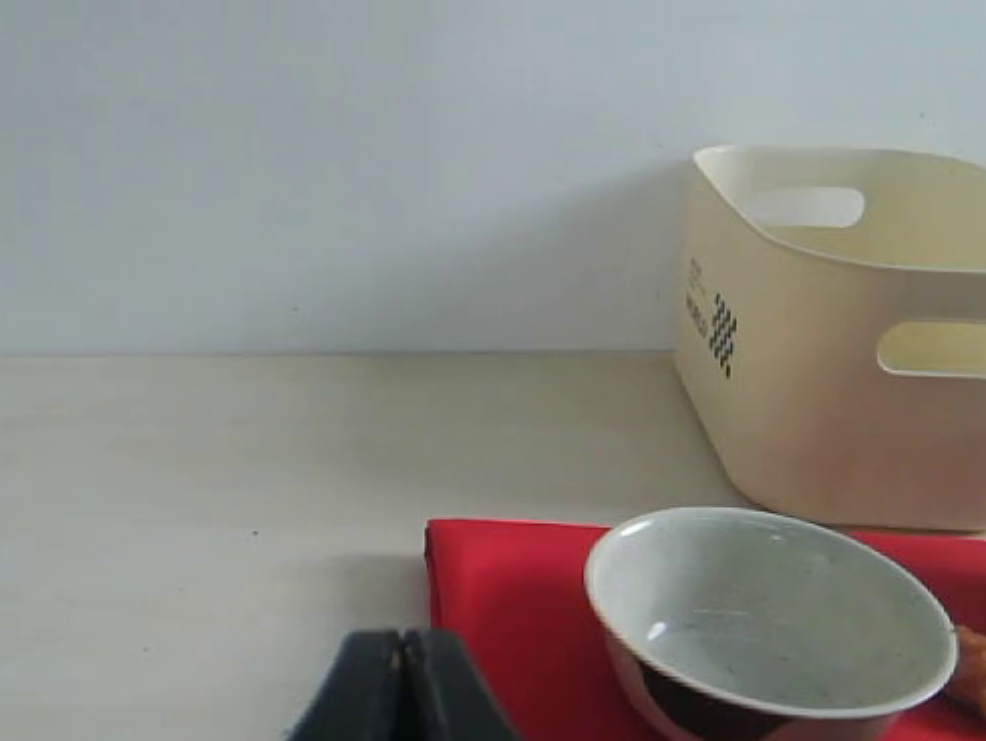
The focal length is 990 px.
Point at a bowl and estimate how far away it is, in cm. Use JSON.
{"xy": [765, 631], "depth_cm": 39.2}
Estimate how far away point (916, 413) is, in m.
0.464
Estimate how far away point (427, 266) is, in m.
0.642
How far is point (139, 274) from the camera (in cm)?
63.7
